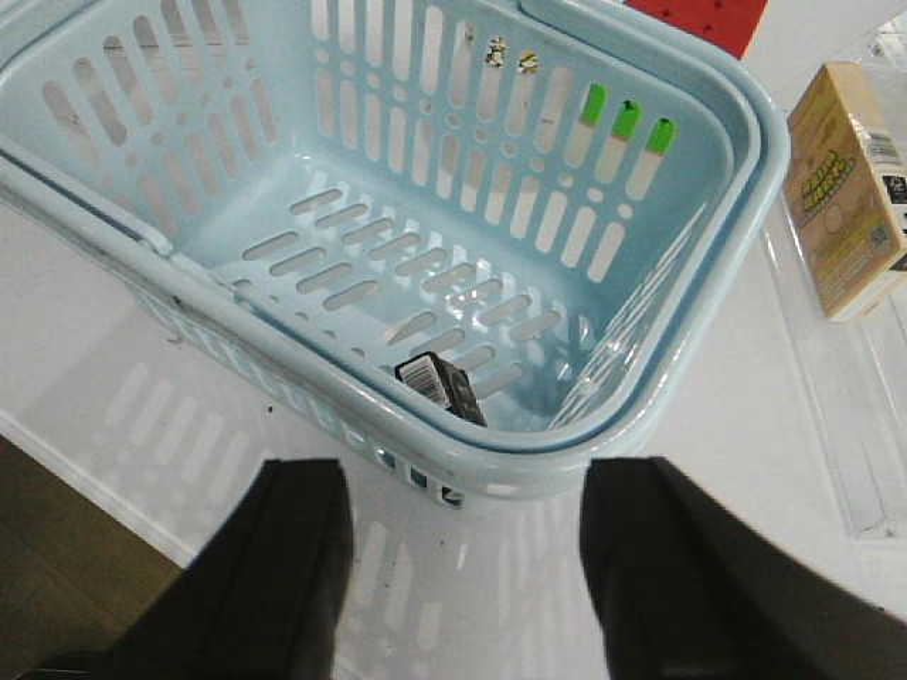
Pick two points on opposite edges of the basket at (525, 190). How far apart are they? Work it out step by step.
Physical span ≈ 23.8 cm
Opposite edges: (89, 253), (743, 253)
Span in pixels = 743 − 89 = 654 px
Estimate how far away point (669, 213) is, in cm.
36.2
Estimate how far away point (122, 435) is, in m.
0.401
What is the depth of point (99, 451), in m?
0.395
